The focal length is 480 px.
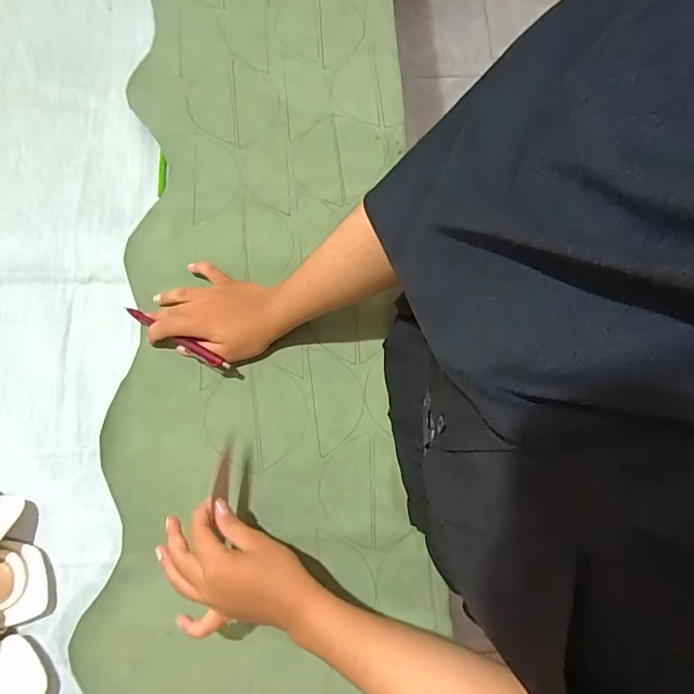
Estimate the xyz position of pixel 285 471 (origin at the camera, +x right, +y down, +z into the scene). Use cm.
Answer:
(-6.4, 13.0, 48.6)

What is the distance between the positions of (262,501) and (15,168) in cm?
48.4

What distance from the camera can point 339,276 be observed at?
0.402m

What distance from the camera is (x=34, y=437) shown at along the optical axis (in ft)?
1.626

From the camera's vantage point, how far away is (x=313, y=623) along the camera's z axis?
0.350 meters

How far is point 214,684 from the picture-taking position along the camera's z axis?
435mm

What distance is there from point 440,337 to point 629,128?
114 mm

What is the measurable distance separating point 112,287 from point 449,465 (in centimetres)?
43.9

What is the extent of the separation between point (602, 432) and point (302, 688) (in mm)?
417

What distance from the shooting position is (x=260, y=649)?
1.456 ft

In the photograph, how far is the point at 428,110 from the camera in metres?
1.630

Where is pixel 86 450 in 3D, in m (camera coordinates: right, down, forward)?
(-0.273, 0.110, 0.493)

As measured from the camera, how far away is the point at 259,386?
513 mm

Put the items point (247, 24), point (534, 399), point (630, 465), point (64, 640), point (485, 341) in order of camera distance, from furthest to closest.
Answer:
point (247, 24) > point (64, 640) > point (485, 341) > point (534, 399) > point (630, 465)

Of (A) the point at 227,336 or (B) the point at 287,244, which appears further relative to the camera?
(B) the point at 287,244

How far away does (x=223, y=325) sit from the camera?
19.23 inches

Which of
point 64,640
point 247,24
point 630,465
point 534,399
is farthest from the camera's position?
point 247,24

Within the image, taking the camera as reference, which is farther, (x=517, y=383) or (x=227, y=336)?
(x=227, y=336)

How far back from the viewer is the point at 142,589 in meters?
0.458

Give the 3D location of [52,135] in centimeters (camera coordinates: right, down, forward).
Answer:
(-35.4, -25.3, 58.7)

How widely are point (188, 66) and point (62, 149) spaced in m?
0.184

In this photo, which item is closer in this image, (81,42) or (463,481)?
(463,481)

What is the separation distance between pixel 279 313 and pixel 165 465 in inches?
7.82
